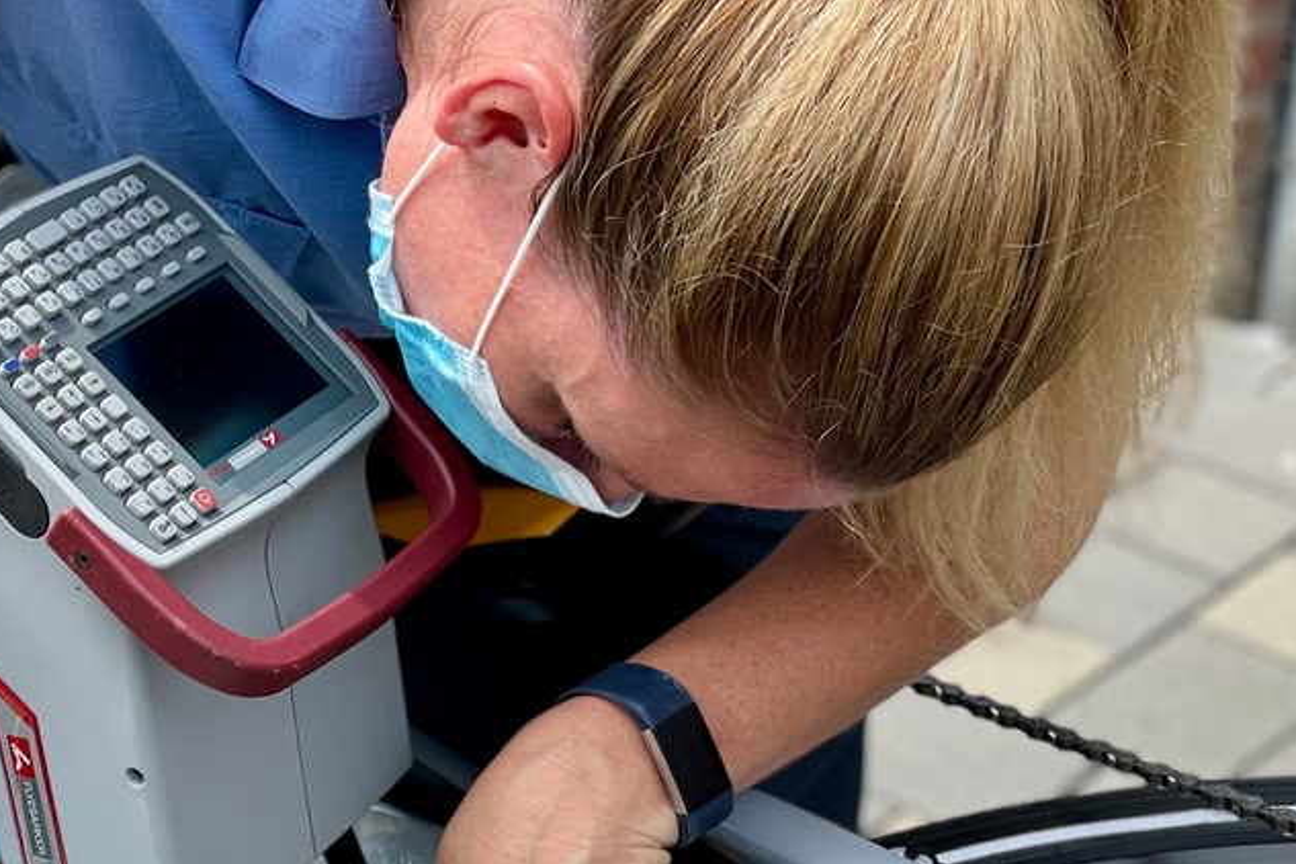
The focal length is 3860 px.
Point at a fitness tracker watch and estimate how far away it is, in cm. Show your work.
Position in the image: (670, 742)
Opposite edges: (617, 666), (721, 817)
Apparent span = √((721 - 617)² + (817 - 666)²) = 183 px
True span ≈ 5.9 cm
Depth = focal length · true span / apparent span = 3860 · 5.9 / 183 = 124.4 cm
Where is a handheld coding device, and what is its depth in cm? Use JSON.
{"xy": [166, 551], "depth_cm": 117.6}
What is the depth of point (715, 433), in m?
1.151
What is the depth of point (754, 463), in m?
1.159
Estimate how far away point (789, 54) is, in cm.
108.4
